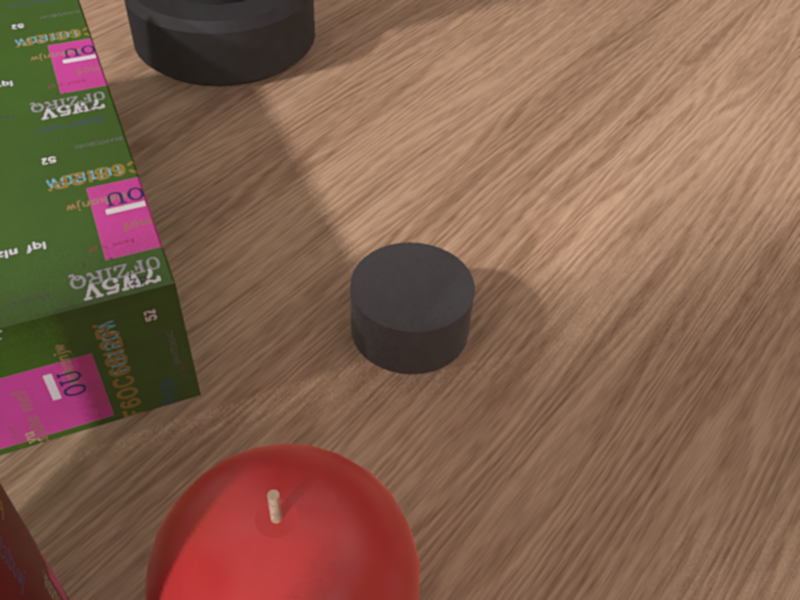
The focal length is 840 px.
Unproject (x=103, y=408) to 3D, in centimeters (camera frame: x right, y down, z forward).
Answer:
(-9.6, 3.5, 27.2)

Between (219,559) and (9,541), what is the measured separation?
4.6 cm

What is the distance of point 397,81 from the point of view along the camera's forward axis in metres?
0.427

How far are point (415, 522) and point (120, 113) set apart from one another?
0.827 ft

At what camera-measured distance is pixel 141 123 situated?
0.394 metres

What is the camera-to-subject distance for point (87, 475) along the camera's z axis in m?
0.266

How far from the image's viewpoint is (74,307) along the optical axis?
23.9cm

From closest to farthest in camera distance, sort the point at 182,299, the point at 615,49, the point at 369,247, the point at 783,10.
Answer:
1. the point at 182,299
2. the point at 369,247
3. the point at 615,49
4. the point at 783,10

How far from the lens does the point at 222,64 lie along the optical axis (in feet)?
1.328

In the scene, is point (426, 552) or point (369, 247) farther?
point (369, 247)

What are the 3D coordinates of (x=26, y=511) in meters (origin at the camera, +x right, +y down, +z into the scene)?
(-0.114, 0.065, 0.256)

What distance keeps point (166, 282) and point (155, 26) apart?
201mm

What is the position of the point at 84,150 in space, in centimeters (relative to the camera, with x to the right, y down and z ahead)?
(-10.8, -5.1, 28.7)

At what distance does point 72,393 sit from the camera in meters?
0.262

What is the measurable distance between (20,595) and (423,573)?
0.403ft

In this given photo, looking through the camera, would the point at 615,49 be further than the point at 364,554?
Yes

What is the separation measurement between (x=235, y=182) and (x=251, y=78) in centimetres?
7.5

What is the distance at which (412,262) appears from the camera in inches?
11.94

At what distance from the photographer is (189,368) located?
0.276 metres

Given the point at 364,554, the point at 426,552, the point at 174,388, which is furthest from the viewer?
the point at 174,388

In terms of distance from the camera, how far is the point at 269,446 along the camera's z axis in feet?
0.703

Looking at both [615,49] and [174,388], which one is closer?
[174,388]

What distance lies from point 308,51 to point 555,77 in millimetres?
129
